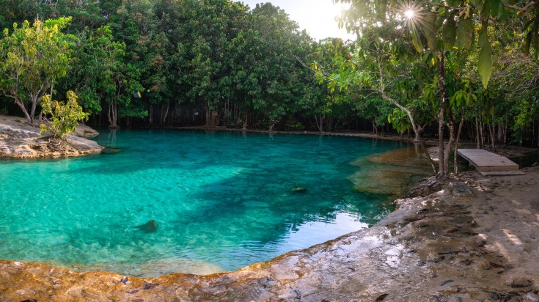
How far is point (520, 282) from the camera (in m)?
3.295
